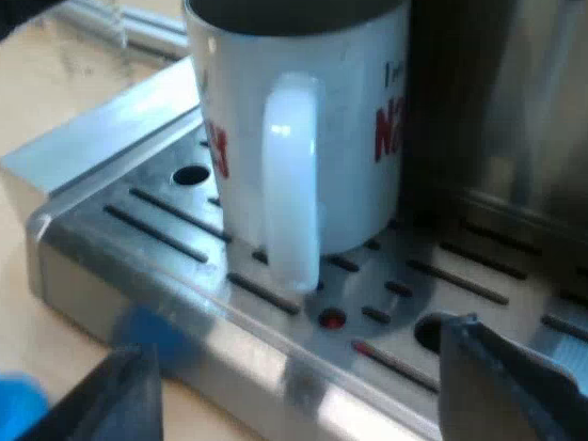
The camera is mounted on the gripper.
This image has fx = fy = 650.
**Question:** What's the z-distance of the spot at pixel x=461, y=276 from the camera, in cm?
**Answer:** 26.0 cm.

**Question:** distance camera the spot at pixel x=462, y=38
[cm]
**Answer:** 25.2 cm.

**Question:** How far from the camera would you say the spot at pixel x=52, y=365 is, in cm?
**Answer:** 31.1 cm.

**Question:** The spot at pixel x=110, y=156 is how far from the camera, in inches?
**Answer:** 13.9 in.

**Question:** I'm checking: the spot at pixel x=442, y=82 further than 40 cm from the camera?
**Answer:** No.

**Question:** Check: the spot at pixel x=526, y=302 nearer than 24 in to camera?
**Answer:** Yes.

